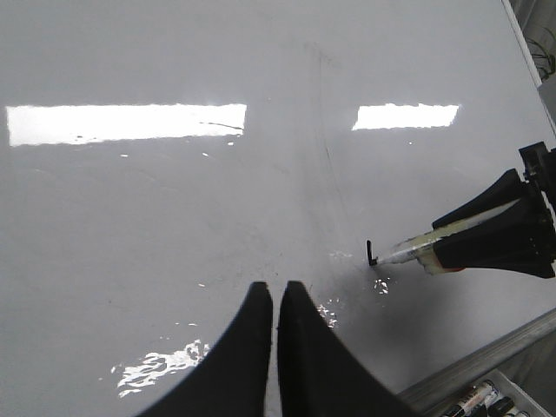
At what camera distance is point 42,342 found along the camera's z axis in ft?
0.690

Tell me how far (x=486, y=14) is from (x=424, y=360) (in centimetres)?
47.8

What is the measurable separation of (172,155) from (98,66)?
0.070 meters

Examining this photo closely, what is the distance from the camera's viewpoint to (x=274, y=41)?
35.5 cm

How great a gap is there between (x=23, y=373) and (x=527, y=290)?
45.8 centimetres

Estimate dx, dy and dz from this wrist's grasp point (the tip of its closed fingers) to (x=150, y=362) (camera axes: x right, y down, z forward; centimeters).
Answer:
(-6.8, 5.9, 11.6)

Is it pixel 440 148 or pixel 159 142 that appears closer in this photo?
pixel 159 142

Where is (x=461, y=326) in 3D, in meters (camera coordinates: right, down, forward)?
(0.159, 0.117, 0.376)

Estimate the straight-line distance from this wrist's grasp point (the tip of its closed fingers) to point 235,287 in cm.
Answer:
15.8

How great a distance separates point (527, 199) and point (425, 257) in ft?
0.257

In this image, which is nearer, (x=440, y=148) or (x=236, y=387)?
(x=236, y=387)

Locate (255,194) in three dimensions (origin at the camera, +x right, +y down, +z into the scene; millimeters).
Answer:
(-16, 2, 300)

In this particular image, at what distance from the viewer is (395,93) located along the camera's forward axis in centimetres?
42.4

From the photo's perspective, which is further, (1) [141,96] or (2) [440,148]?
(2) [440,148]

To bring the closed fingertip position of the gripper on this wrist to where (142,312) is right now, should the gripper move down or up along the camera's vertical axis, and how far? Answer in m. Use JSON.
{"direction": "down", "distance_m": 0.034}

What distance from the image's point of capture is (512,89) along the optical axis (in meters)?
0.563

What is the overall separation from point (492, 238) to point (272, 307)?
24.1 cm

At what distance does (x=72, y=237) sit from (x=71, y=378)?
0.070 meters

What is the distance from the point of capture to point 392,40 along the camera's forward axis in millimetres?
447

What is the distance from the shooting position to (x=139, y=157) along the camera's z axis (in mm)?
265

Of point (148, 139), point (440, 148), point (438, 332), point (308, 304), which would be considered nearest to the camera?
point (308, 304)

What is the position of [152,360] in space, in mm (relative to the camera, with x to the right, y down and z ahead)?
(-68, 91, 232)

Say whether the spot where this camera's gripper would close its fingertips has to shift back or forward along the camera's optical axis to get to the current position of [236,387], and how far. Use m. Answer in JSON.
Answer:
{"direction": "back", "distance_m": 0.050}

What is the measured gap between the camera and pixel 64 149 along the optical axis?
24.4 centimetres

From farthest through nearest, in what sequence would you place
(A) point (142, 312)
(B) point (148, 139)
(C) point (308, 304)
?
(B) point (148, 139), (A) point (142, 312), (C) point (308, 304)

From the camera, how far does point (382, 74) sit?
1.383 ft

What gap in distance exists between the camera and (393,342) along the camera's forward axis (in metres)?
0.325
